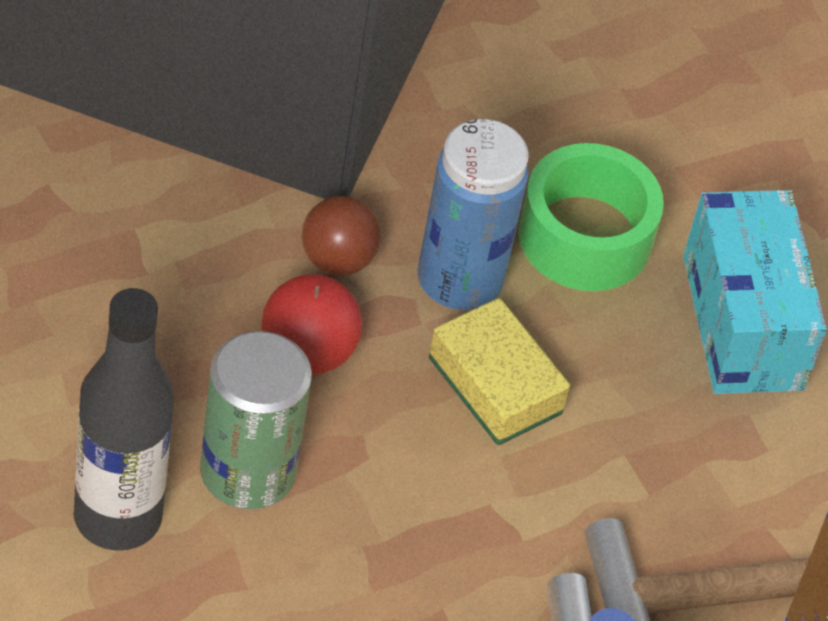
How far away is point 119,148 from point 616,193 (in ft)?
1.20

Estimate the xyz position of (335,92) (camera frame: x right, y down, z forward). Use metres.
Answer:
(-0.055, -0.153, 2.259)

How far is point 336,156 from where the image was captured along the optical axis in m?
2.31

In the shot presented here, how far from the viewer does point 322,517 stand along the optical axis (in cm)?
218.4

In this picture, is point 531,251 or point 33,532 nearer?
point 33,532

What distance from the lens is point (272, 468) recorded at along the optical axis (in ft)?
7.03

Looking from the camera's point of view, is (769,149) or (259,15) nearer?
(259,15)

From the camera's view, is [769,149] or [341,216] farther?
[769,149]

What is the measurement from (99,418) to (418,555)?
262 mm

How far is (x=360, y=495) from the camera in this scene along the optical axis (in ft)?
7.21

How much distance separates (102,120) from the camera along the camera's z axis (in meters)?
2.37

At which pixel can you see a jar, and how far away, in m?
(473, 214), 2.211 m

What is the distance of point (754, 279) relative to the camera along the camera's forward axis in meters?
2.26

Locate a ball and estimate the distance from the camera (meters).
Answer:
(341,235), 2.268 meters

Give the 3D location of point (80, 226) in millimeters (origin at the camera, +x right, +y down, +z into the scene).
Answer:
(-239, -60, 2311)

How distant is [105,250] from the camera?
2300 mm

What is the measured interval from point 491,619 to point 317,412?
0.654 ft

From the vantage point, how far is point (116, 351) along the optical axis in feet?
6.57

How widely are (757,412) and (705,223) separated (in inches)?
5.48
